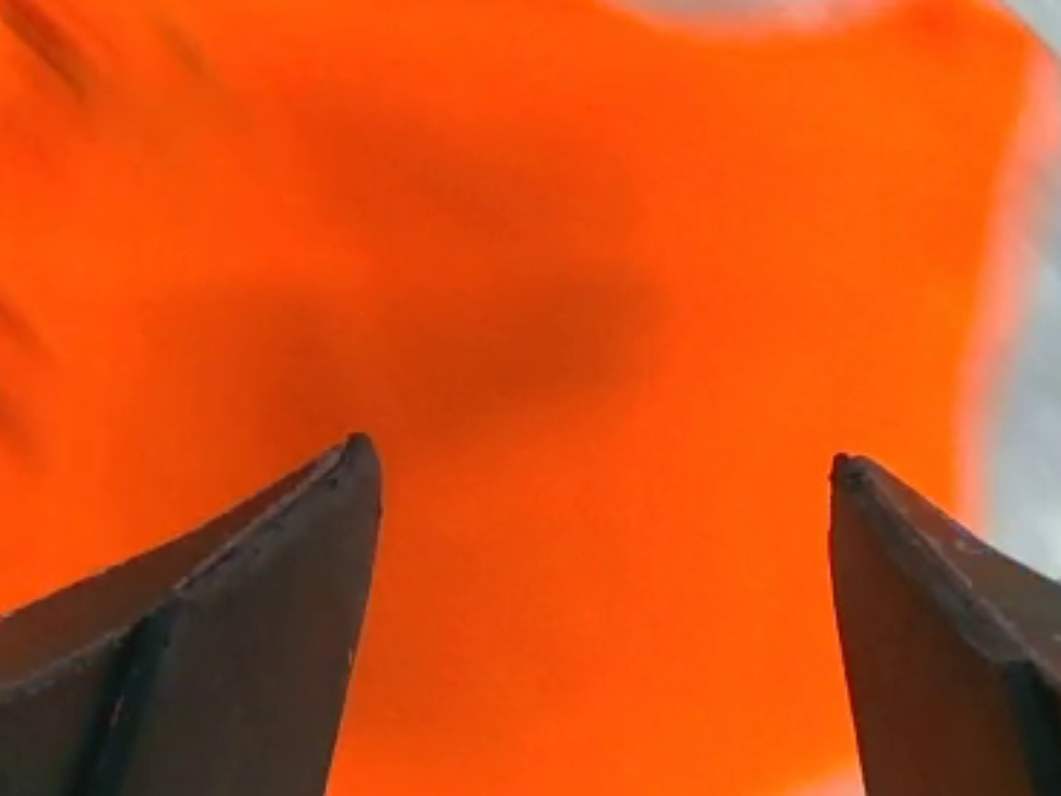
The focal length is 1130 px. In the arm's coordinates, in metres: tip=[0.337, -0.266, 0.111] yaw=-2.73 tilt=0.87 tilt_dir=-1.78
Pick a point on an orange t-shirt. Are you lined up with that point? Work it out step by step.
Orange t-shirt: at (448, 220)
Where the gripper would land if lowered straight down: (375, 357)
Gap right in the image ≈ 0.015 m
Gap up in the image ≈ 0.025 m
Image right, in the arm's axes = (cos(yaw), sin(yaw)) = (cos(-2.73), sin(-2.73)) = (-0.916, -0.400)
Image up, in the arm's axes = (-sin(yaw), cos(yaw)) = (0.400, -0.916)
Move = gap right × image right + gap up × image up = 0.015 × (-0.916, -0.400) + 0.025 × (0.400, -0.916) = (-0.004, -0.029) m
New position = tip + move = (0.337, -0.266) + (-0.004, -0.029) = (0.333, -0.295) m
Distance to move = √((-0.004)² + (-0.029)²) = 0.029 m
Lined up (within 0.02 m)? 0.029 ≥ 0.02, so no
